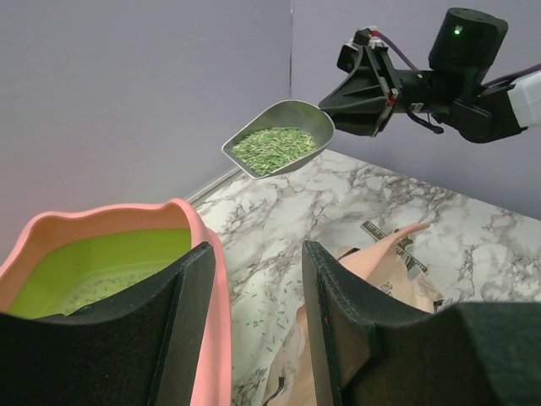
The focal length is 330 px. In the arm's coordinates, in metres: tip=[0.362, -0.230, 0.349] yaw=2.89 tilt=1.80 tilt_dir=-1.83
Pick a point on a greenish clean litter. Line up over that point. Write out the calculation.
Greenish clean litter: at (265, 151)
Where the gripper would land: below the image
Gap right in the image ≈ 0.000 m
Gap up in the image ≈ 0.205 m
Image right, in the arm's axes = (cos(yaw), sin(yaw)) = (cos(2.89), sin(2.89)) = (-0.969, 0.249)
Image up, in the arm's axes = (-sin(yaw), cos(yaw)) = (-0.249, -0.969)
Move = gap right × image right + gap up × image up = 0.000 × (-0.969, 0.249) + 0.205 × (-0.249, -0.969) = (-0.051, -0.199) m
Target = tip + move = (0.362, -0.230) + (-0.051, -0.199) = (0.311, -0.429) m
Length of the move = √((-0.051)² + (-0.199)²) = 0.205 m
Lined up before the move (within 0.02 m)? 0.205 ≥ 0.02, so no
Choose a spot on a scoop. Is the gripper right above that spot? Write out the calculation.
Scoop: at (299, 114)
Where the gripper would land: below the image
Gap right in the image ≈ 0.040 m
Gap up in the image ≈ 0.269 m
Image right, in the arm's axes = (cos(yaw), sin(yaw)) = (cos(2.89), sin(2.89)) = (-0.969, 0.249)
Image up, in the arm's axes = (-sin(yaw), cos(yaw)) = (-0.249, -0.969)
Move = gap right × image right + gap up × image up = 0.040 × (-0.969, 0.249) + 0.269 × (-0.249, -0.969) = (-0.106, -0.251) m
Target = tip + move = (0.362, -0.230) + (-0.106, -0.251) = (0.256, -0.481) m
Length of the move = √((-0.106)² + (-0.251)²) = 0.272 m
Lined up (within 0.02 m)? 0.272 ≥ 0.02, so no
